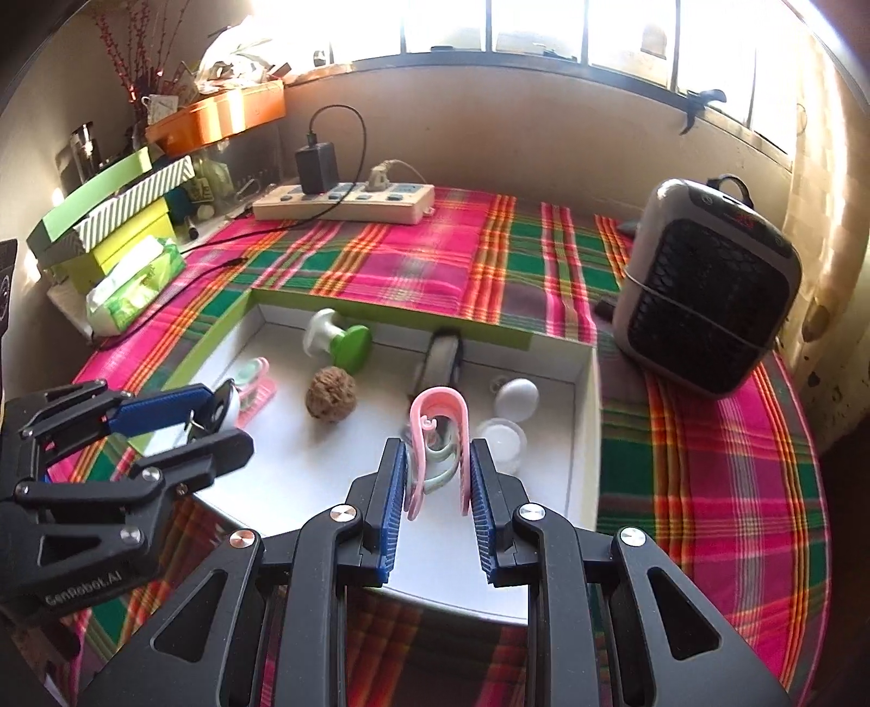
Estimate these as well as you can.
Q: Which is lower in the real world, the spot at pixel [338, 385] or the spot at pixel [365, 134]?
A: spot at pixel [338, 385]
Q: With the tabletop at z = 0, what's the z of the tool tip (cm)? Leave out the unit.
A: 4.1
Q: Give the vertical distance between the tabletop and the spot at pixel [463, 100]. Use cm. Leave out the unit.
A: 13.3
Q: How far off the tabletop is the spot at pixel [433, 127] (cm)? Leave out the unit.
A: 8.4
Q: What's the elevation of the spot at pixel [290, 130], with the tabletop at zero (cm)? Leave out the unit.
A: 10.0
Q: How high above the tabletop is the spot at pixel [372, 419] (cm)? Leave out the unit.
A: 0.0
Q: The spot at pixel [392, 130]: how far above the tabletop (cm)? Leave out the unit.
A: 7.8
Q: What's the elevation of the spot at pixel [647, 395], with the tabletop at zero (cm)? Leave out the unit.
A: 0.0
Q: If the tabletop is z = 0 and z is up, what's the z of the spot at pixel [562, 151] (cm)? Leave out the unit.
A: 7.0
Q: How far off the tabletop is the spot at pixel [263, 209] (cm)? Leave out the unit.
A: 1.7
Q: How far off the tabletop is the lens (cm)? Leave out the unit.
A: 16.2
